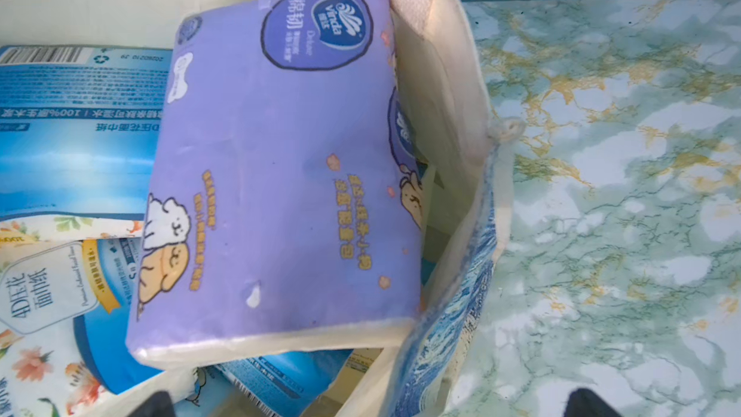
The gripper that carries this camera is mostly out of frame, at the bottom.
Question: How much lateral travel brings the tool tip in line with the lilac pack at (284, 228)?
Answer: Left: 2.5 cm.

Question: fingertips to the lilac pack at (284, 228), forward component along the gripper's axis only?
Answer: 4.6 cm.

